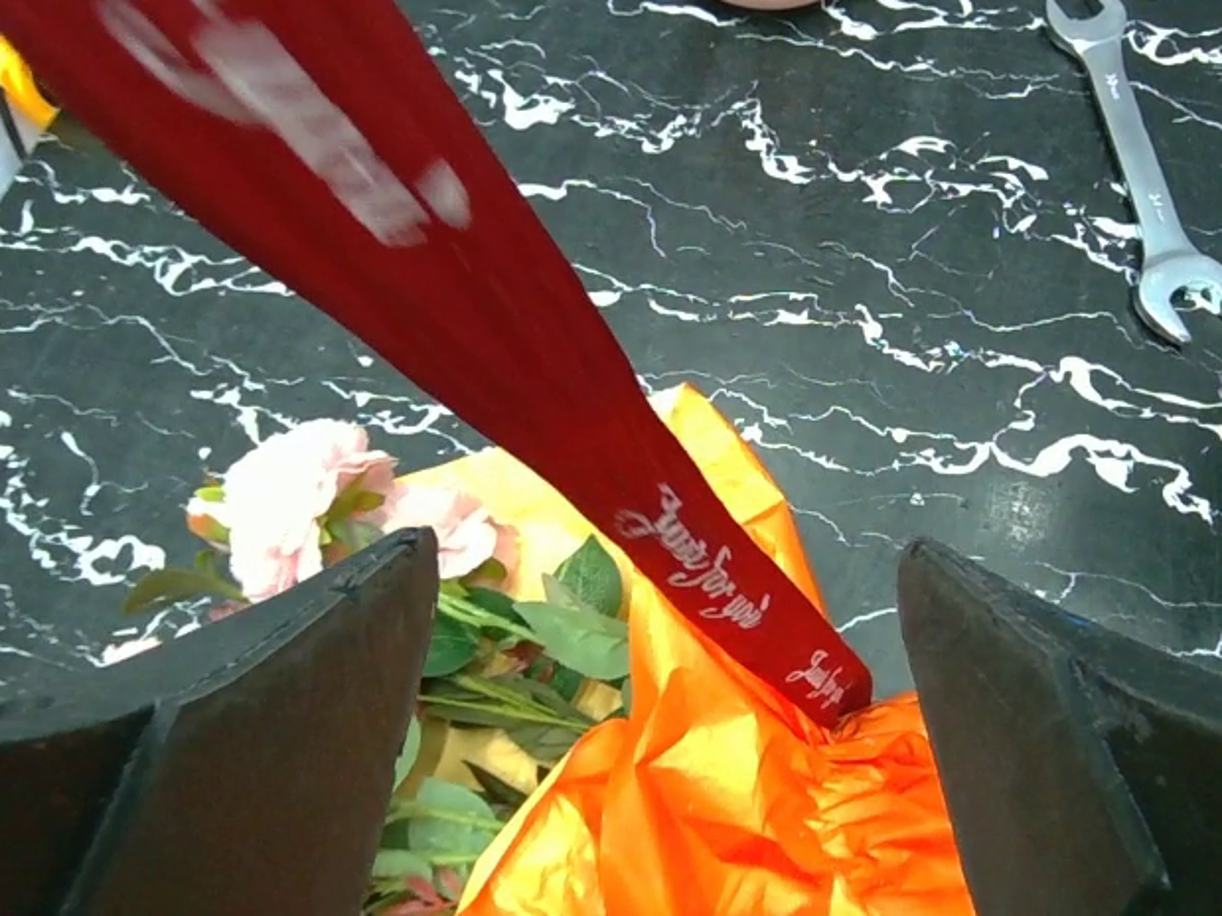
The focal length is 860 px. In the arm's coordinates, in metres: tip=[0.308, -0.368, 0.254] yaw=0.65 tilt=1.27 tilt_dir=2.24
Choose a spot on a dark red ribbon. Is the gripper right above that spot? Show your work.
Dark red ribbon: pixel (253, 77)
Going straight down, the gripper lands at: (663, 551)
Offset right in the picture ≈ -0.025 m
Offset up in the picture ≈ 0.010 m
Picture right, in the arm's axes = (cos(yaw), sin(yaw)) = (cos(0.65), sin(0.65)) = (0.796, 0.605)
Picture up, in the arm's axes = (-sin(yaw), cos(yaw)) = (-0.605, 0.796)
Move = offset right × picture right + offset up × picture up = -0.025 × (0.796, 0.605) + 0.010 × (-0.605, 0.796) = (-0.026, -0.007) m
Goal = tip + move = (0.308, -0.368) + (-0.026, -0.007) = (0.282, -0.375) m
Distance to move = √((-0.026)² + (-0.007)²) = 0.027 m
Lined up (within 0.02 m)? 0.027 ≥ 0.02, so no
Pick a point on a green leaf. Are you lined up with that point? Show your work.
Green leaf: pixel (579, 634)
Going straight down, the gripper lands at: (663, 551)
Offset right in the picture ≈ -0.044 m
Offset up in the picture ≈ 0.017 m (as if seen from straight overhead; perspective puts the point's pixel below the landing spot)
Picture right, in the arm's axes = (cos(yaw), sin(yaw)) = (cos(0.65), sin(0.65)) = (0.796, 0.605)
Picture up, in the arm's axes = (-sin(yaw), cos(yaw)) = (-0.605, 0.796)
Move = offset right × picture right + offset up × picture up = -0.044 × (0.796, 0.605) + 0.017 × (-0.605, 0.796) = (-0.045, -0.013) m
Goal = tip + move = (0.308, -0.368) + (-0.045, -0.013) = (0.263, -0.381) m
Distance to move = √((-0.045)² + (-0.013)²) = 0.047 m
Lined up (within 0.02 m)? 0.047 ≥ 0.02, so no
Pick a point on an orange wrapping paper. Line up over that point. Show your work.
Orange wrapping paper: pixel (713, 808)
Going straight down, the gripper lands at: (663, 551)
Offset right in the picture ≈ 0.005 m
Offset up in the picture ≈ -0.043 m
Picture right, in the arm's axes = (cos(yaw), sin(yaw)) = (cos(0.65), sin(0.65)) = (0.796, 0.605)
Picture up, in the arm's axes = (-sin(yaw), cos(yaw)) = (-0.605, 0.796)
Move = offset right × picture right + offset up × picture up = 0.005 × (0.796, 0.605) + (-0.043) × (-0.605, 0.796) = (0.030, -0.031) m
Goal = tip + move = (0.308, -0.368) + (0.030, -0.031) = (0.338, -0.399) m
Distance to move = √(0.030² + (-0.031)²) = 0.043 m
Lined up before moving (within 0.02 m)? 0.043 ≥ 0.02, so no
